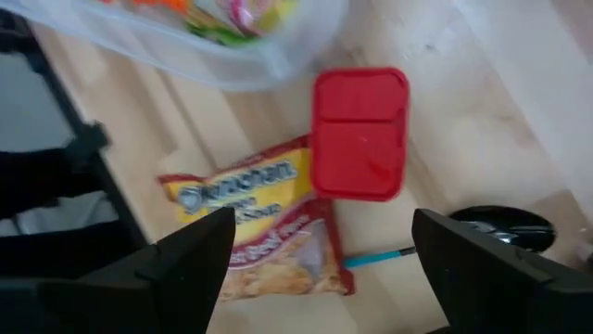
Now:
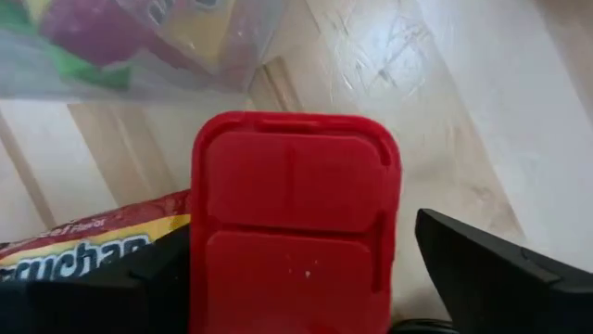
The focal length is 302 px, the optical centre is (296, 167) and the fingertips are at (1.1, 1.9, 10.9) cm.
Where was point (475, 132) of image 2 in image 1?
[498, 77]
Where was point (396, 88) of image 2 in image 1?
[439, 54]
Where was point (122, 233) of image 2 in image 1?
[273, 161]
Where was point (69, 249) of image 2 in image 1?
[245, 171]
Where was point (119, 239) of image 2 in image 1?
[272, 164]
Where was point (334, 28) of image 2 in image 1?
[394, 23]
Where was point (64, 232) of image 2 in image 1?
[239, 164]
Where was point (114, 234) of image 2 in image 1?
[269, 161]
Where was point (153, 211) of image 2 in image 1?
[289, 148]
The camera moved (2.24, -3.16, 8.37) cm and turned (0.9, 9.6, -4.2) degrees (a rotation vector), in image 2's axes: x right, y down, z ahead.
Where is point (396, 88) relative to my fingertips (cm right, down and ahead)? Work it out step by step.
Match in image 1: (439, 54)
Lens distortion: small
Without the rotation = (439, 54) rotated by (-0.9, -9.6, 4.2) degrees = (388, 75)
Shift in y = 75 − 88 = -13 px
Pixels from centre = 75 − 167 = -92 px
Depth = (focal length × move down − pixels from centre × move ahead) ÷ shift = (302 × (-3.16) − (-92) × 8.37) ÷ (-13) = (-954.32 − (-770.04)) ÷ (-13) = -184.28 ÷ (-13) = 14.2 cm
Right of the camera = (x − centre x) × depth ÷ focal length = (396 − 296) × 14.2 ÷ 302 = 4.7 cm
Down from the camera = (y − centre y) × depth ÷ focal length = (88 − 167) × 14.2 ÷ 302 = -3.7 cm
From the fingertips = (right, down, depth) − fingertips = (4.7, -3.7, 14.2) − (1.1, 1.9, 10.9) = (3.6, -5.6, 3.3) cm
Between the fingers? no
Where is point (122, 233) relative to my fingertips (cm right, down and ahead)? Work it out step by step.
Match in image 1: (273, 161)
Lens distortion: small
Without the rotation = (273, 161) rotated by (-0.9, -9.6, 4.2) degrees = (221, 162)
Shift in x = 221 − 122 = 99 px
Pixels from centre = 221 − 296 = -75 px
Depth = (focal length × move right − pixels from centre × move ahead) ÷ shift = (302 × 2.24 − (-75) × 8.37) ÷ 99 = (676.48 − (-627.75)) ÷ 99 = 1304.23 ÷ 99 = 13.2 cm
Right of the camera = (x − centre x) × depth ÷ focal length = (122 − 296) × 13.2 ÷ 302 = -7.6 cm
Down from the camera = (y − centre y) × depth ÷ focal length = (233 − 167) × 13.2 ÷ 302 = 2.9 cm
From the fingertips = (right, down, depth) − fingertips = (-7.6, 2.9, 13.2) − (1.1, 1.9, 10.9) = (-8.7, 1.0, 2.3) cm
Between the fingers? no
